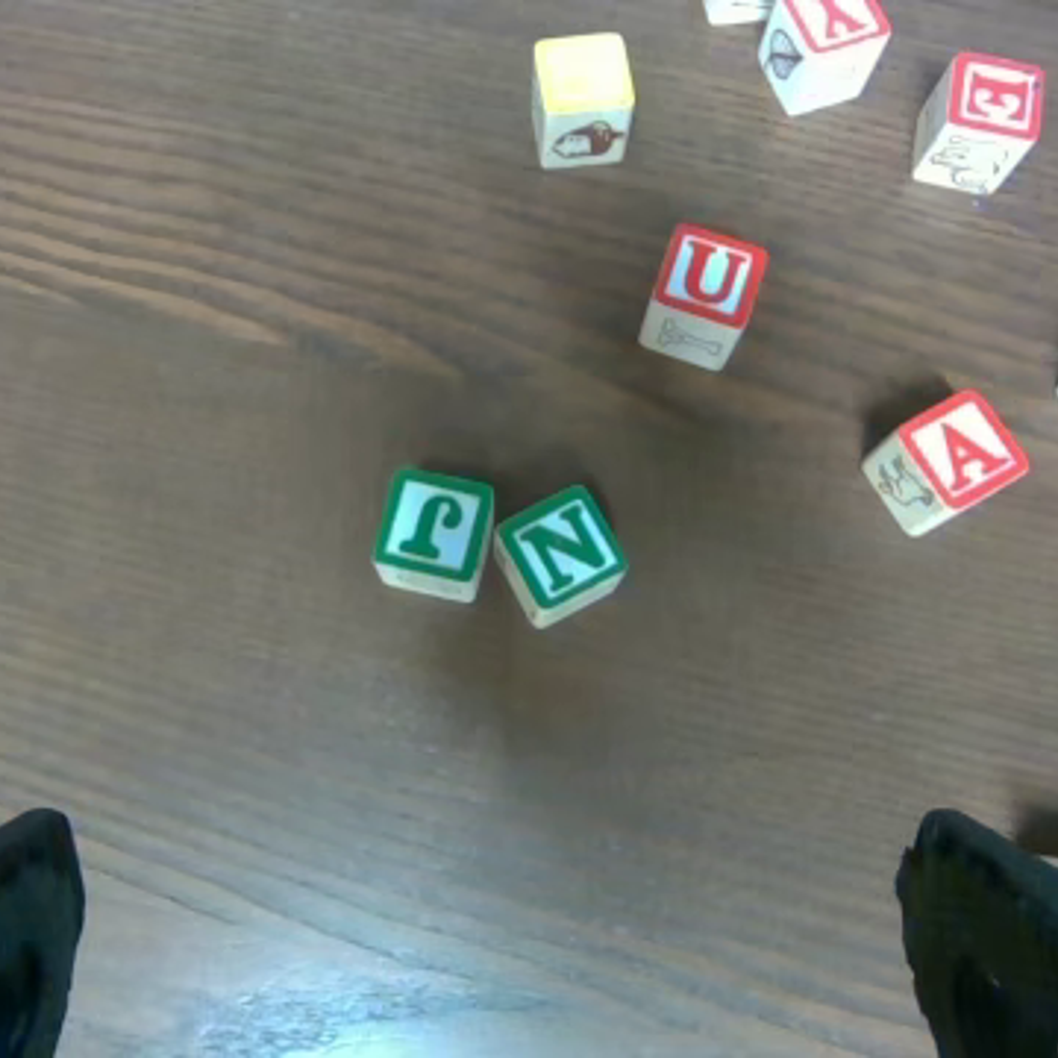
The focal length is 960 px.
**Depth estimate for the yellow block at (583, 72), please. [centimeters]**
32 centimeters

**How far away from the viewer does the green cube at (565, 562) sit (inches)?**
11 inches

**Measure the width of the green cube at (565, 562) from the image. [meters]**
0.03 meters

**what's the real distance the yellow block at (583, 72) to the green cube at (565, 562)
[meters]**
0.17 meters

